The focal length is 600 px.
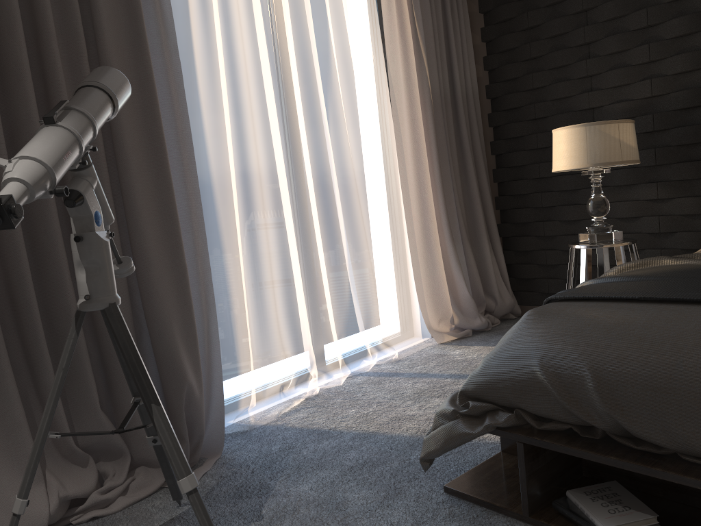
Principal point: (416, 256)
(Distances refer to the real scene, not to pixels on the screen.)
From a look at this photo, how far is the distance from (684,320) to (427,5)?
3044 millimetres

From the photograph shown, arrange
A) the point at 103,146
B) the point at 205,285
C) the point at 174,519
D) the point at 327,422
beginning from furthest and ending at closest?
the point at 327,422 > the point at 205,285 > the point at 103,146 > the point at 174,519

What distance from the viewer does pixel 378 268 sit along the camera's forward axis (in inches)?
140

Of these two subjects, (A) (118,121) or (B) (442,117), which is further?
(B) (442,117)

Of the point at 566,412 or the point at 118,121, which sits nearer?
the point at 566,412

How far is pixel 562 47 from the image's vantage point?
12.8 ft

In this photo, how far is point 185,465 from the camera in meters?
1.51

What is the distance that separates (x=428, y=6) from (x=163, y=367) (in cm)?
283

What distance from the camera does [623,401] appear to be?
148cm

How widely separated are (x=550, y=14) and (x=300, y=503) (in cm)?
332

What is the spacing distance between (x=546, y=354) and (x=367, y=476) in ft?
2.74

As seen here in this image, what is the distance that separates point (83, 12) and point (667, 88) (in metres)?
2.92

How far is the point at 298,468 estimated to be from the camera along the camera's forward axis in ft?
7.23

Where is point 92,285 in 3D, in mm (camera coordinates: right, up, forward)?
(-822, -72, 1527)

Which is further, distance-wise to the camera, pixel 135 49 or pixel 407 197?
pixel 407 197

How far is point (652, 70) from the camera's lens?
3513 mm

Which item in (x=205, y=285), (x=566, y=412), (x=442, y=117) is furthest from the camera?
(x=442, y=117)

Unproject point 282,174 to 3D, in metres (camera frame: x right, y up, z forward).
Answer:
(-0.64, 0.39, 2.88)

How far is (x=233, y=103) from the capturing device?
2.75m

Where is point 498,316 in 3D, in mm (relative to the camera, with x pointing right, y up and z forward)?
(576, -415, 4234)

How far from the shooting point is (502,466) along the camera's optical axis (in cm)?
201

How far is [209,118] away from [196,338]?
97cm

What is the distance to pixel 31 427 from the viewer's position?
1.97 m
